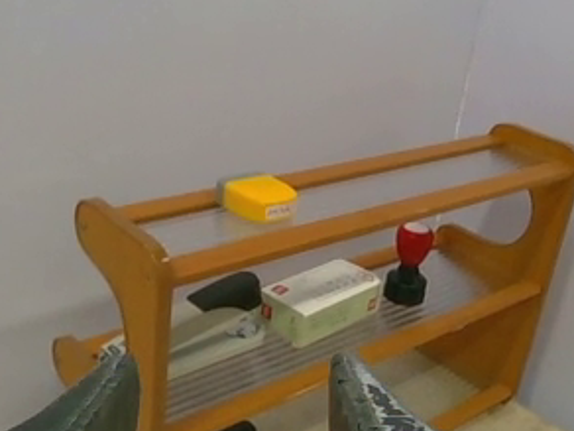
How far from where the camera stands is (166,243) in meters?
0.51

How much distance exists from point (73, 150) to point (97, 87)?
54 mm

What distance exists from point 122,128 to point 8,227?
123mm

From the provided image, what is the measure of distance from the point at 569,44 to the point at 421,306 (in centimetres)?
32.0

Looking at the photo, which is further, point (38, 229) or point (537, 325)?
point (537, 325)

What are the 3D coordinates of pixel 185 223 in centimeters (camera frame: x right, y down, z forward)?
(-7.2, 0.6, 54.5)

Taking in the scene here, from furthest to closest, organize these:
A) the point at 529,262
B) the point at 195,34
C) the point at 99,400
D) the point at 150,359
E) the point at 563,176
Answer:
the point at 529,262 > the point at 563,176 > the point at 195,34 > the point at 150,359 > the point at 99,400

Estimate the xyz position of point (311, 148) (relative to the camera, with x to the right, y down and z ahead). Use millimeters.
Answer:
(25, -68, 795)

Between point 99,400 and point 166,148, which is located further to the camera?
point 166,148

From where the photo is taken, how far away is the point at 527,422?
0.85 meters

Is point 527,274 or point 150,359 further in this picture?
point 527,274

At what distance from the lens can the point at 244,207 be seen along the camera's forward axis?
0.56 metres

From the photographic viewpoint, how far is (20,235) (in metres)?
0.61

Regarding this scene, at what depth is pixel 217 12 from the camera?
0.66 meters

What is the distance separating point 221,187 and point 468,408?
0.43m

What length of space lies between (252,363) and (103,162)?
0.21m

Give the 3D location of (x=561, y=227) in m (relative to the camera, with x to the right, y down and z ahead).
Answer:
(0.279, 0.012, 0.782)

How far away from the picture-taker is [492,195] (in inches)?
26.42

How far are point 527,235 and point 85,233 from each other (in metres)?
0.48

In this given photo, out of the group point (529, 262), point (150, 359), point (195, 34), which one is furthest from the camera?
point (529, 262)

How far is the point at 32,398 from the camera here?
678mm

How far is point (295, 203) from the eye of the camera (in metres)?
0.56

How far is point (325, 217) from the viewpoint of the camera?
0.57 meters
